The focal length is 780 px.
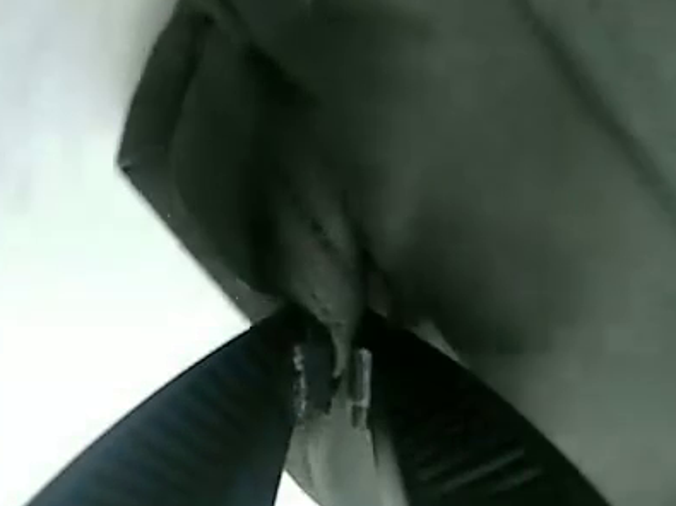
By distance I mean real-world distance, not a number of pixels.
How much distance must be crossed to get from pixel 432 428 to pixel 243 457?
2.5 centimetres

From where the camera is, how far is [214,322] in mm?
144

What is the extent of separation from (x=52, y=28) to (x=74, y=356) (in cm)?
6.4

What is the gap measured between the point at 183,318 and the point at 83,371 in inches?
0.99

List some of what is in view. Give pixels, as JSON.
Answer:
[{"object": "dark shirt", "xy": [584, 151]}]

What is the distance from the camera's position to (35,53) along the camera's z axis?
0.12 metres

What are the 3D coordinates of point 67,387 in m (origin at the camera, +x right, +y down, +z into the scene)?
(-0.053, 0.026, 0.155)

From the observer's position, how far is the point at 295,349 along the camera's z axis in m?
0.12

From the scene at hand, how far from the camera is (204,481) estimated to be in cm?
9.4

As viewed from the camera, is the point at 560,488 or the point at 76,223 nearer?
the point at 560,488

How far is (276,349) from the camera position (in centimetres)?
12.0

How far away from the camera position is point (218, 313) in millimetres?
144

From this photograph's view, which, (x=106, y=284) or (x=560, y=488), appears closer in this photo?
(x=560, y=488)

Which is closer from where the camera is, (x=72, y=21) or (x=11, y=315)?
(x=72, y=21)

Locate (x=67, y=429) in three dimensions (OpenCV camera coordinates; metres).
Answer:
(-0.055, 0.036, 0.163)

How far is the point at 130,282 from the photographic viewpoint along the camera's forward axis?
0.14 metres

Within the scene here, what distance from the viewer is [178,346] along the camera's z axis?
14.8cm
